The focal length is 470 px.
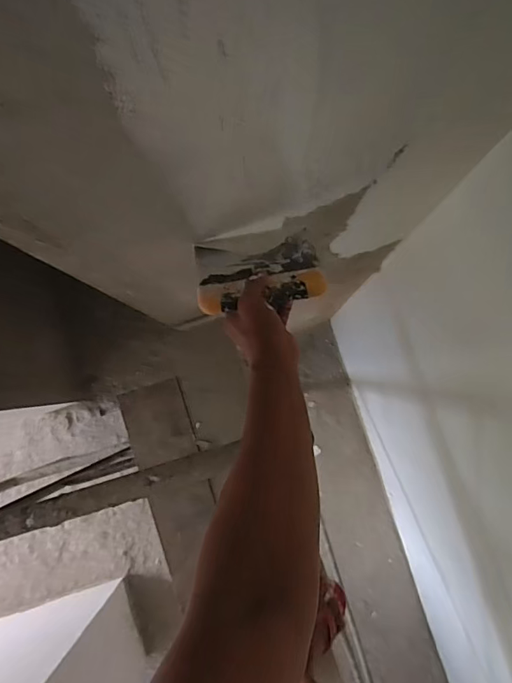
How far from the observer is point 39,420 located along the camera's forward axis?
2.522 meters

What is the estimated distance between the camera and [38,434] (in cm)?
252.9

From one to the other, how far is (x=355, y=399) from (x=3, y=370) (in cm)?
157.9

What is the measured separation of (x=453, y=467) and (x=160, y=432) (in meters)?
0.724

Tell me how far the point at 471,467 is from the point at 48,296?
1674 millimetres

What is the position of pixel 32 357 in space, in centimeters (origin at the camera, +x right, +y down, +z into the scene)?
(-93.6, 6.8, 194.6)

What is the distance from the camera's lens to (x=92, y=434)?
2.515 m

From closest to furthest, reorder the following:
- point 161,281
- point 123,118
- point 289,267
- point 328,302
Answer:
point 123,118 → point 289,267 → point 161,281 → point 328,302

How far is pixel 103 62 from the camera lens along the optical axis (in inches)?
10.20

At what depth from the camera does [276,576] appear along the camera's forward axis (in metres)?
0.324

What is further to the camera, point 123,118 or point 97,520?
point 97,520

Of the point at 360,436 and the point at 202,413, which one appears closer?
the point at 202,413

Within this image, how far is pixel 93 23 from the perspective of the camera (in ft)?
0.759

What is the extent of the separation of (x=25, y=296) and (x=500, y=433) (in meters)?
1.675

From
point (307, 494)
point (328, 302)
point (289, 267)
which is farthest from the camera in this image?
point (328, 302)

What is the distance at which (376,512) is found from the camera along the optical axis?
2381 mm

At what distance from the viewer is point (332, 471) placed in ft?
8.024

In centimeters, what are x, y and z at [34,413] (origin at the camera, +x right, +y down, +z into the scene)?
(-119.9, 38.8, 252.2)

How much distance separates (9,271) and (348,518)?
196.4 centimetres

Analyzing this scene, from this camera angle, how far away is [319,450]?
2466 millimetres

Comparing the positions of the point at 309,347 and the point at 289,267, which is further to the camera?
the point at 309,347

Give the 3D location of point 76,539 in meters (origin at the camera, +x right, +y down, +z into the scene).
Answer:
(-0.944, 1.044, 2.451)

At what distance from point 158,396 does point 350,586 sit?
192.0 centimetres
